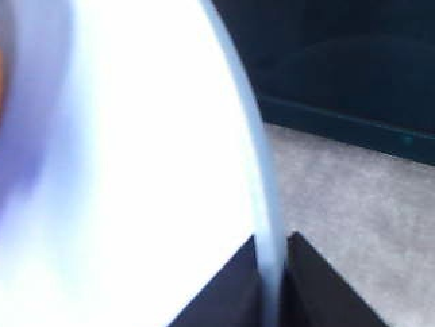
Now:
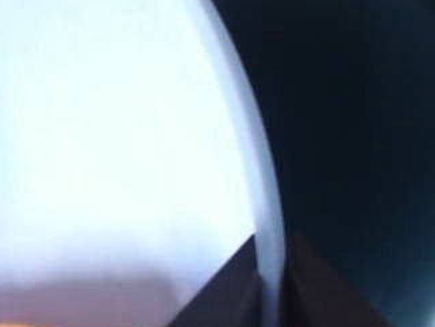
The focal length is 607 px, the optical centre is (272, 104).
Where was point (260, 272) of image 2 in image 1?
on the gripper
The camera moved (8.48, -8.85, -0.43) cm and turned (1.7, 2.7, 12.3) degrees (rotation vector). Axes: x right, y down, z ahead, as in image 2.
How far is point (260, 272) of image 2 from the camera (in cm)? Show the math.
Match in image 1: it moves with the camera, so can't triangulate
Depth ≈ 10.3 cm
